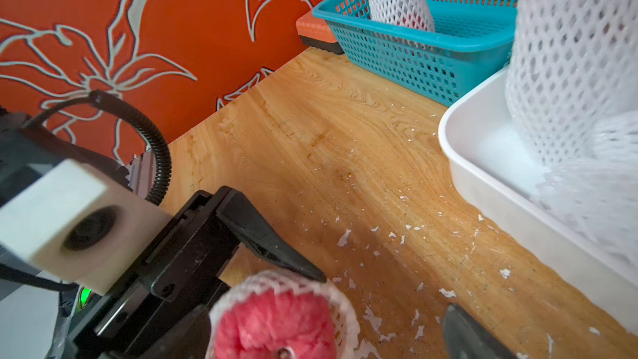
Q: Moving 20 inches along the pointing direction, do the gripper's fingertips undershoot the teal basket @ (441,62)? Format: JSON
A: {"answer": false}
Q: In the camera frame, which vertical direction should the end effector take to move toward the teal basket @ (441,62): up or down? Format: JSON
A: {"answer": "up"}
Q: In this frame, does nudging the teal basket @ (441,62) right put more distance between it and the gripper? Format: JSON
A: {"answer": true}
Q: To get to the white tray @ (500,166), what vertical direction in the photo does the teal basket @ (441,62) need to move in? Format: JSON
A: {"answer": "down"}
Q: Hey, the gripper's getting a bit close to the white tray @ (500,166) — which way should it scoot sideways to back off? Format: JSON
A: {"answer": "left"}
